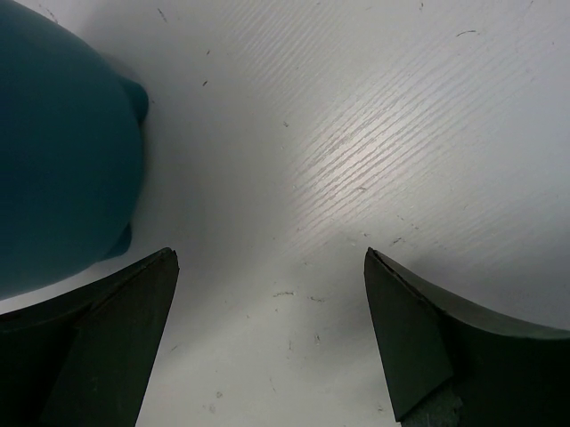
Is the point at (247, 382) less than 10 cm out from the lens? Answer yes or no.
No
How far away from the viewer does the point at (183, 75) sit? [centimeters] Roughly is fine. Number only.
26
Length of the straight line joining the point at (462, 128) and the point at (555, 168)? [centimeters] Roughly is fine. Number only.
5
